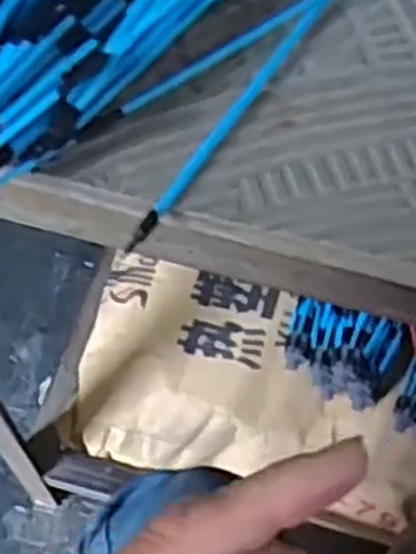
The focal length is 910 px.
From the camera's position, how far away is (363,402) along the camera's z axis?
2.866 feet

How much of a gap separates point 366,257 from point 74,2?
0.139m

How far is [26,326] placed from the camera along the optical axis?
3.748 feet

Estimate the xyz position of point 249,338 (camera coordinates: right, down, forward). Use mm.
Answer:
(42, 63, 920)

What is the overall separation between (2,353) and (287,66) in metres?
0.818

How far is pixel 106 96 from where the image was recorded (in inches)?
13.28

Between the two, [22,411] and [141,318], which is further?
[22,411]

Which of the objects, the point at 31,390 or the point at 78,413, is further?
the point at 31,390

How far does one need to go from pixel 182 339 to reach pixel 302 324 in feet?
0.416

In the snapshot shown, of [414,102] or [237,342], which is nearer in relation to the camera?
[414,102]

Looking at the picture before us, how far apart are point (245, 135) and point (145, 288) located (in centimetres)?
61.2

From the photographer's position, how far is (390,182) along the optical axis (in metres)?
0.357

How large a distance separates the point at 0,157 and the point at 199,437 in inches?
24.71

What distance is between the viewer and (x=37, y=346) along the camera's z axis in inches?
44.10

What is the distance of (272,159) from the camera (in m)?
0.359

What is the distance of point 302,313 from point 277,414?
0.104 m

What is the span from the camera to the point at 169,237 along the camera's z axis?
0.392 meters

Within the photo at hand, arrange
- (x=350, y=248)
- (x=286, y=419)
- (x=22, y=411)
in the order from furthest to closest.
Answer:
(x=22, y=411), (x=286, y=419), (x=350, y=248)

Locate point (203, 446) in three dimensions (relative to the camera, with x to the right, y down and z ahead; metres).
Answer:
(-0.004, 0.174, 0.914)

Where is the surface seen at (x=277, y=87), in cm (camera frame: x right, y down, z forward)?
(2.8, -7.5, 37.3)

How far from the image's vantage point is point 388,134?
0.365m

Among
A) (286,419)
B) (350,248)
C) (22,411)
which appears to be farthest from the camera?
(22,411)

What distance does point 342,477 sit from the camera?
190mm
